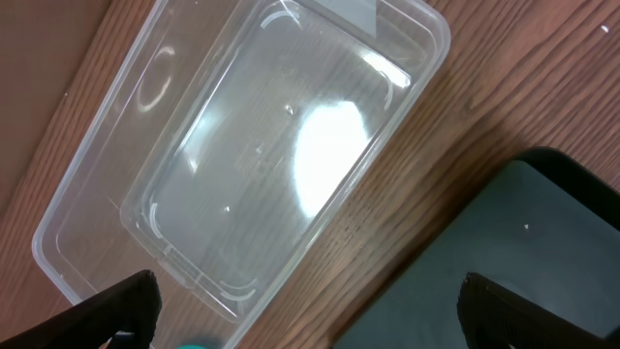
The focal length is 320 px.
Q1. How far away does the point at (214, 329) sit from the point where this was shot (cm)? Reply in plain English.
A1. About 33.8 cm.

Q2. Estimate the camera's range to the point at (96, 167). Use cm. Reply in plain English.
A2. Depth: 27.6 cm.

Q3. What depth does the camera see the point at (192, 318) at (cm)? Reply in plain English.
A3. Estimated at 34.5 cm.

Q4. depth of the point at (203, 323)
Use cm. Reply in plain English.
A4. It's 34.2 cm away.

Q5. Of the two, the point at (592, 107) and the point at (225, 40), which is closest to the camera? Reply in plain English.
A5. Pretty sure it's the point at (592, 107).

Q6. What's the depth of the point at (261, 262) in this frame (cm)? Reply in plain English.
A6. About 32.0 cm.

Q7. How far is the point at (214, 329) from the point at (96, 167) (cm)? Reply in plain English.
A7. It's about 20.4 cm.

